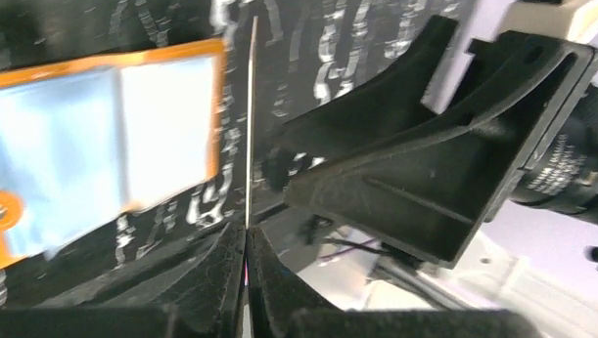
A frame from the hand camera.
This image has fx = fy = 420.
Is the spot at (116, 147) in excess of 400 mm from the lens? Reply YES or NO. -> NO
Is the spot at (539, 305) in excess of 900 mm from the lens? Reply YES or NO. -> NO
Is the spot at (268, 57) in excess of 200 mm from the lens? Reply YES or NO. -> YES
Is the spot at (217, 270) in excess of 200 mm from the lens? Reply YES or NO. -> NO
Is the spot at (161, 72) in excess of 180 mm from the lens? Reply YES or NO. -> YES
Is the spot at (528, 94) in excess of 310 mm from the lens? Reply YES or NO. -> NO
